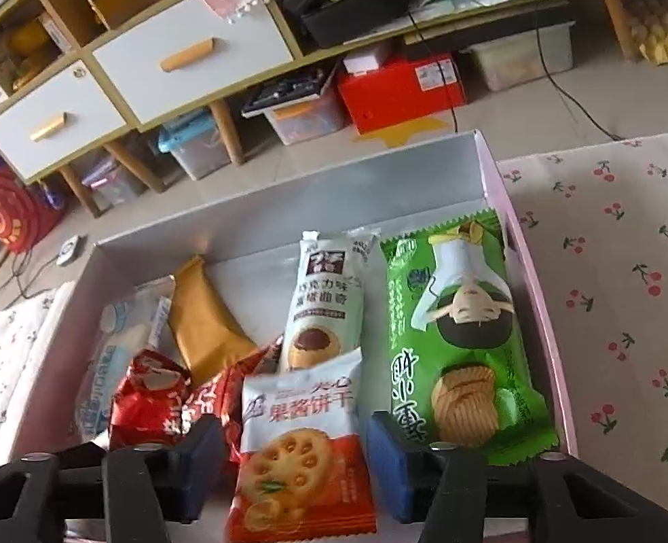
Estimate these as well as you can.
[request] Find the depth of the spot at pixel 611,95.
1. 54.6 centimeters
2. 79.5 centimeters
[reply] 2
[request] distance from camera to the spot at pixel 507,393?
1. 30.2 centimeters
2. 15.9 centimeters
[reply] 2
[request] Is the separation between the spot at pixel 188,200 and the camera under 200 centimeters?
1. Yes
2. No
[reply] 1
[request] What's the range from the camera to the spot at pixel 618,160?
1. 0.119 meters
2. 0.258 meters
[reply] 2
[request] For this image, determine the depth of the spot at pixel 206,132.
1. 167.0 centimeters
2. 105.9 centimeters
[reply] 2
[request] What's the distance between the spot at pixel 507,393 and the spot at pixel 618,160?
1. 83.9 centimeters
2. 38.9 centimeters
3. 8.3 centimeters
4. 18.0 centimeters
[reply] 4
